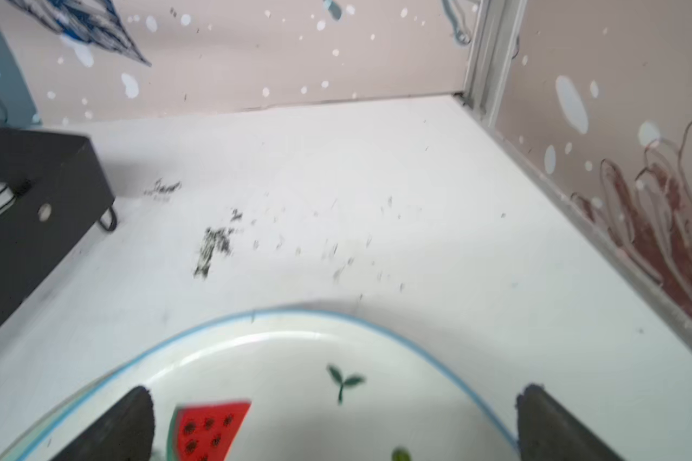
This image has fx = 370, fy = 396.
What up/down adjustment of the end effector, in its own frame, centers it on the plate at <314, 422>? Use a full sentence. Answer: In the gripper frame, the vertical correction needed to align with the plate at <314, 422> is 6.6 centimeters down.
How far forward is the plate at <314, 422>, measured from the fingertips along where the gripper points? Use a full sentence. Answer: Measured along the approach axis, the fingertips are short of the plate at <314, 422> by 3.8 centimeters.
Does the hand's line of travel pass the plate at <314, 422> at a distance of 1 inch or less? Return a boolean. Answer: False
